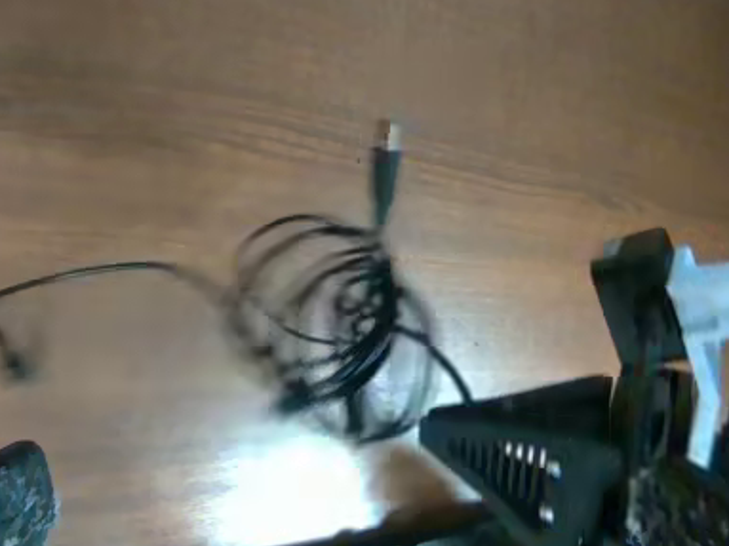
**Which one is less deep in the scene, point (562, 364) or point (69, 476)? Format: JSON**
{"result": "point (69, 476)"}

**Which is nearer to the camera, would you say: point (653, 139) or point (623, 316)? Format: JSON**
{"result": "point (623, 316)"}

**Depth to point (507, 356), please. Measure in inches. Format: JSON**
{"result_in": 23.9}

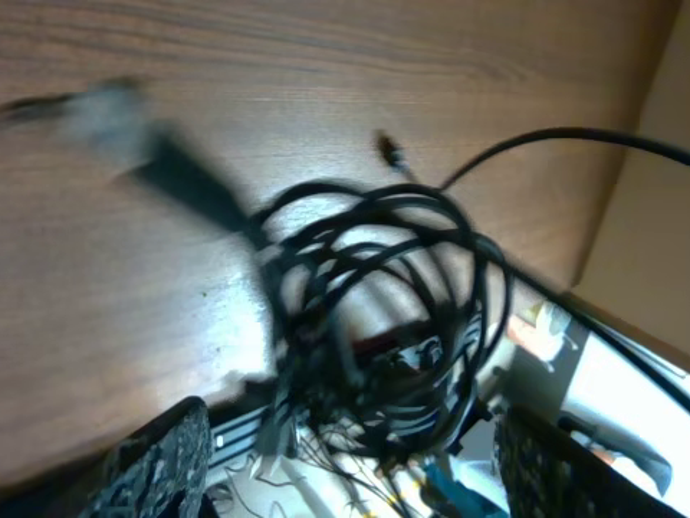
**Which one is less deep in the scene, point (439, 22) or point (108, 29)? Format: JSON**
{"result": "point (108, 29)"}

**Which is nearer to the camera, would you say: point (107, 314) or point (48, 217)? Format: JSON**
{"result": "point (48, 217)"}

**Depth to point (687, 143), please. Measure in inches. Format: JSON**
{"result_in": 28.4}

